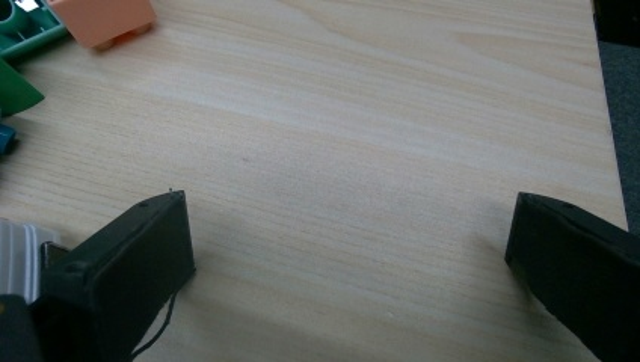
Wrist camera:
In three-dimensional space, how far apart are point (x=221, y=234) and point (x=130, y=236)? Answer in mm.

40 mm

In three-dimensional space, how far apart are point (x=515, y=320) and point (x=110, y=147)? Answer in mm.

141 mm

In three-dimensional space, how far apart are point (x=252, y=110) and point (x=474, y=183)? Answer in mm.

83 mm

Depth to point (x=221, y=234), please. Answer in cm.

10.2 cm

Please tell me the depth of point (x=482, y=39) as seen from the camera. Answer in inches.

5.5 in

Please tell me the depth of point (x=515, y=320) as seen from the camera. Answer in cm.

9.0 cm

